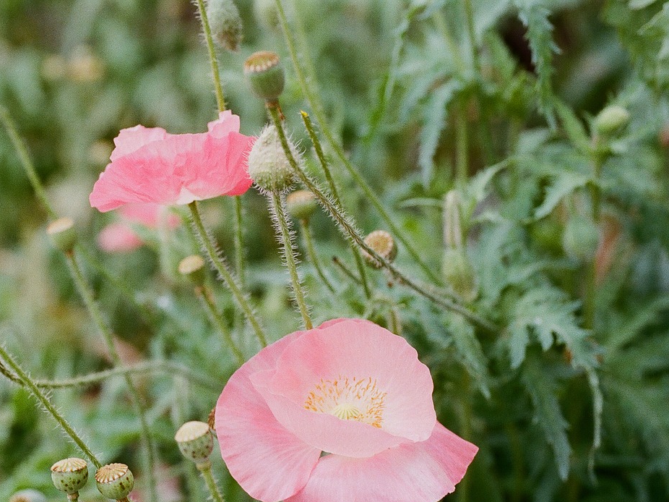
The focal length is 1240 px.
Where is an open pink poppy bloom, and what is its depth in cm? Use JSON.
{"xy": [339, 429], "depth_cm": 31.8}
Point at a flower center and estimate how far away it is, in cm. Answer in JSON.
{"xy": [348, 399], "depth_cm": 35.4}
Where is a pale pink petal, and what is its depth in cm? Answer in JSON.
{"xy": [380, 487], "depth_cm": 32.4}
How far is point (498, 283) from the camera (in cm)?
42.8
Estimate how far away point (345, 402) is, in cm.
35.4
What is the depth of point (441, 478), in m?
0.32
